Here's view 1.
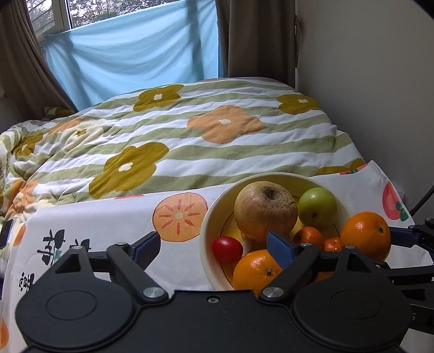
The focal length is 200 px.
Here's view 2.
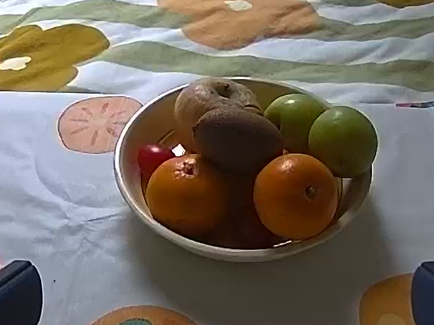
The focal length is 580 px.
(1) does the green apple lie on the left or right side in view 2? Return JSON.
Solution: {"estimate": "right"}
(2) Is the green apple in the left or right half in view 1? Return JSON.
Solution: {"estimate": "right"}
